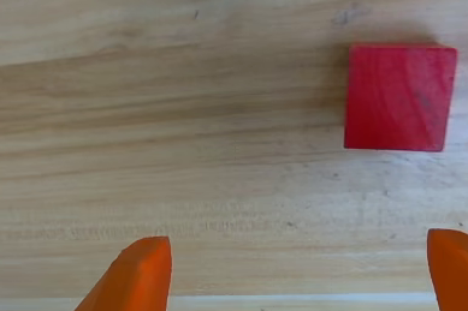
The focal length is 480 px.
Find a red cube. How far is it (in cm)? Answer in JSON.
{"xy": [401, 83], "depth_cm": 18.3}
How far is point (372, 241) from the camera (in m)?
0.253
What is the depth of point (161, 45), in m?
0.228
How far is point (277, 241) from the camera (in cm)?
26.1
